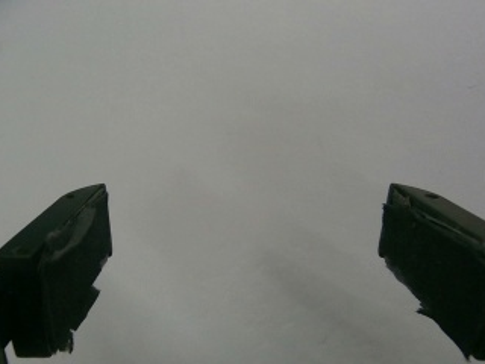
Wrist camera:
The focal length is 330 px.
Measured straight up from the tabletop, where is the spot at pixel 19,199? about 0.0 centimeters
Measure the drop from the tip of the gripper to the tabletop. about 5.3 centimeters
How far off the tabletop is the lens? about 15.4 centimeters
